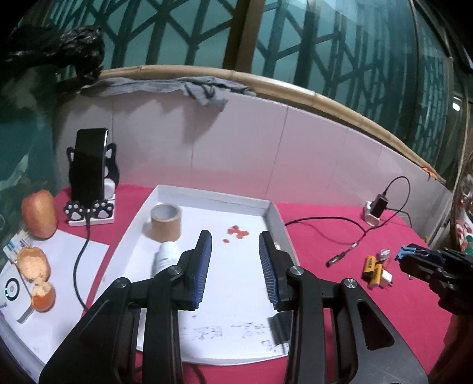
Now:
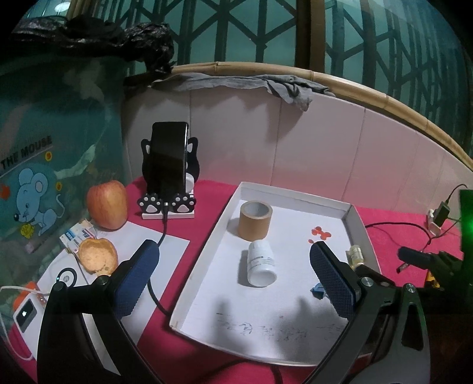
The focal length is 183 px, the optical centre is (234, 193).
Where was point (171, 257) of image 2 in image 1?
[92, 262]
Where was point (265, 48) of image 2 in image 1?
[197, 49]
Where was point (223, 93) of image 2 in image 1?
[142, 97]
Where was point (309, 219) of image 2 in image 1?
[226, 219]
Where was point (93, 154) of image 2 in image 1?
[26, 164]
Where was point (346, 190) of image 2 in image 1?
[269, 188]
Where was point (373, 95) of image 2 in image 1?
[299, 93]
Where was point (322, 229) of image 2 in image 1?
[239, 228]
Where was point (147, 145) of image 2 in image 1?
[72, 153]
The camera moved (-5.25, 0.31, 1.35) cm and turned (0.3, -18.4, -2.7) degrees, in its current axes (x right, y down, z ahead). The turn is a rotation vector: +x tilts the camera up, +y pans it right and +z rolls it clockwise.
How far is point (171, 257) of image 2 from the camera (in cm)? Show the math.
Same point in image 1: (92, 262)
Lens distortion: too large to triangulate
Depth ≈ 24.8 cm
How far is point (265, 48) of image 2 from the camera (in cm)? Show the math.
Same point in image 1: (197, 49)
Lens distortion: too large to triangulate
Depth ≈ 44.5 cm
